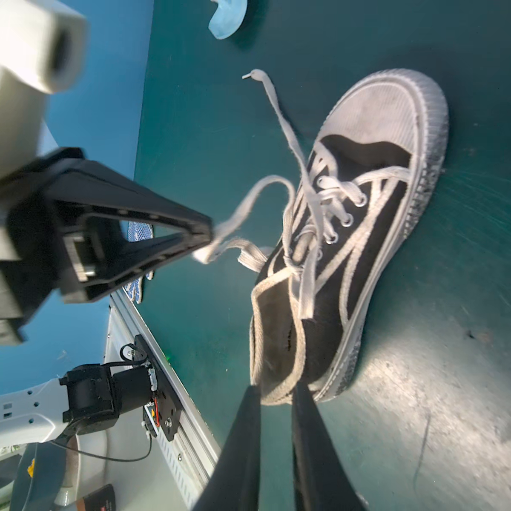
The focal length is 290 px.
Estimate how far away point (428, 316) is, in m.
0.20
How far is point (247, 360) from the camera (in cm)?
34.0
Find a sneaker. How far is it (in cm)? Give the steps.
Position in the image: (369, 174)
Edge pixels: (264, 403), (352, 87)
Size in pixels = √((352 - 264)² + (403 - 87)²) = 328 px
True size ≈ 21.6 cm
Depth = focal length · true size / size in pixels = 290 · 21.6 / 328 = 19.1 cm
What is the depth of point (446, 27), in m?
0.19
